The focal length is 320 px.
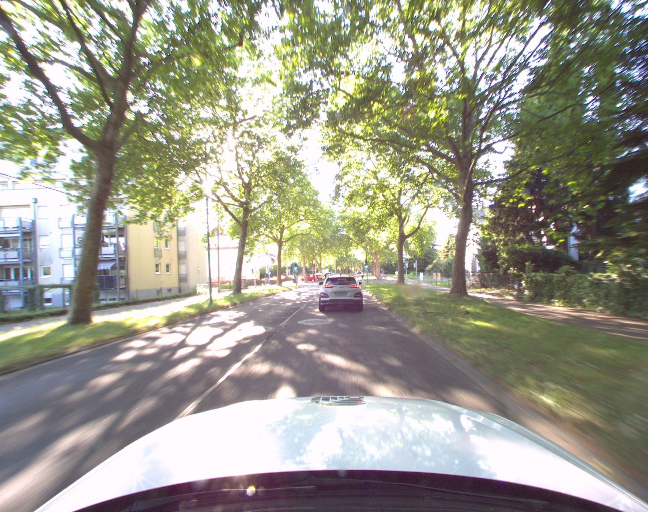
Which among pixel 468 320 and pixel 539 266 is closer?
pixel 468 320

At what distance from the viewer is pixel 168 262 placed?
36.7 metres

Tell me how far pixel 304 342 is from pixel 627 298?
508 inches

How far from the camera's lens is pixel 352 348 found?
6.75m

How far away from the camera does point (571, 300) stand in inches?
587

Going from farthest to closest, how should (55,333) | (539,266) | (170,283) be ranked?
(170,283)
(539,266)
(55,333)

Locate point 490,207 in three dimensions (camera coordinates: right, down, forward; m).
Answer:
(14.71, -4.16, 28.44)

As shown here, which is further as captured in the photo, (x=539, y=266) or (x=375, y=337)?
(x=539, y=266)

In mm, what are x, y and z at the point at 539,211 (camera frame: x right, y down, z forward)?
(14137, -2856, 21004)

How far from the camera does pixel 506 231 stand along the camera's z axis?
27356 mm

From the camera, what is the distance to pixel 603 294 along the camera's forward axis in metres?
13.1

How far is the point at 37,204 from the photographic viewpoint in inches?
1224

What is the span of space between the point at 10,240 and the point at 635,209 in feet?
147

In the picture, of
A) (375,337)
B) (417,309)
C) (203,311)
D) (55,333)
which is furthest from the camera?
(203,311)

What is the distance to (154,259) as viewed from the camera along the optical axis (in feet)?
112

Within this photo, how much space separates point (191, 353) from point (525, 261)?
19139mm

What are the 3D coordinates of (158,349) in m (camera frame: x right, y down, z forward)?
(-3.54, 1.99, 6.97)

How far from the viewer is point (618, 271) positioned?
1237 cm

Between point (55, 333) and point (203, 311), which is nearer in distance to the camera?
point (55, 333)

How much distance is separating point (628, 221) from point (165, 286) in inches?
1480

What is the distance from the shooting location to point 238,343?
24.6ft

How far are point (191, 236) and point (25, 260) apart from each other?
49.1 feet

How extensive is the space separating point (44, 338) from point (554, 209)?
2849 centimetres
